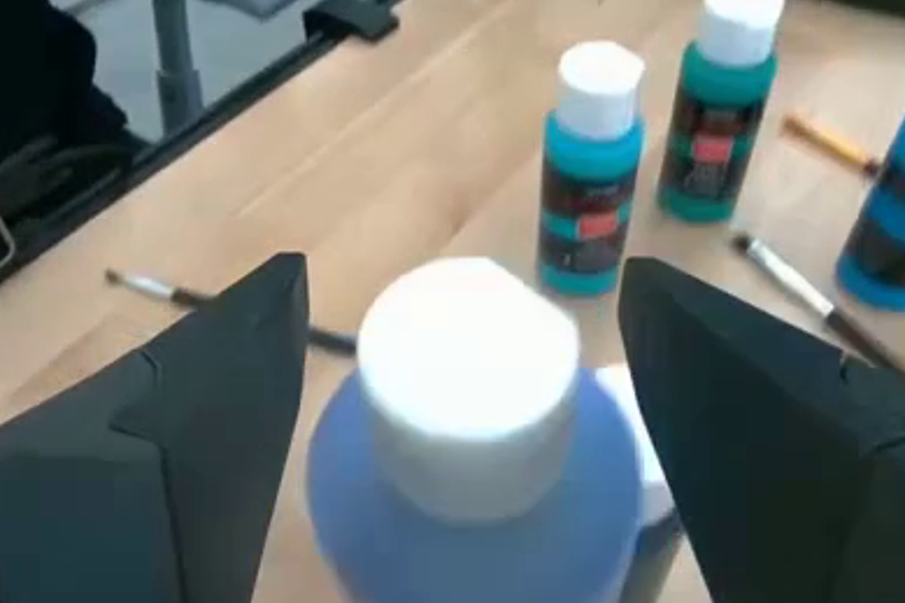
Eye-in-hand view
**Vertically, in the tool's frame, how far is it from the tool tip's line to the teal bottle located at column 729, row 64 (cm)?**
up 0.4 centimetres

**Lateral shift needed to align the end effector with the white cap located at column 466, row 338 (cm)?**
left 0.3 centimetres

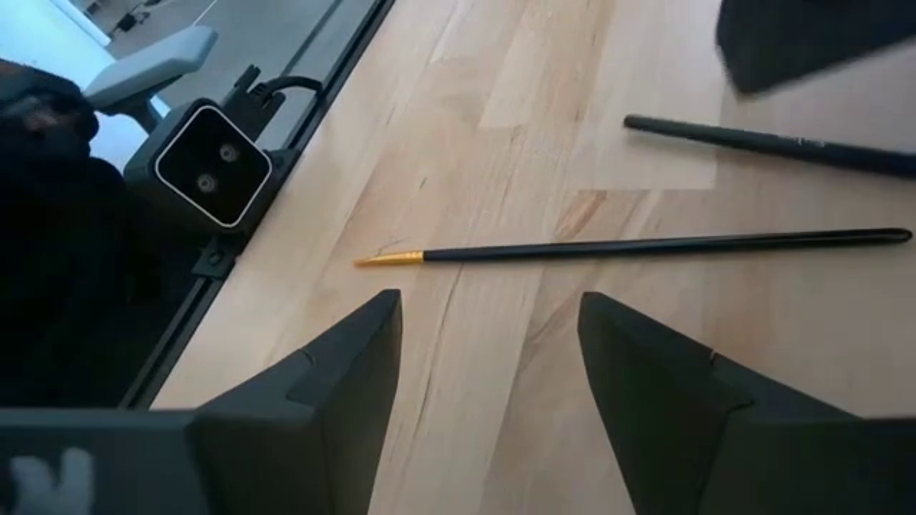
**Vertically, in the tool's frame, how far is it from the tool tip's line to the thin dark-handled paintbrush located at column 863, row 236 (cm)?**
up 2.1 centimetres

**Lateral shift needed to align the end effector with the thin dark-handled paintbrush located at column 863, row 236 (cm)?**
right 9.1 centimetres

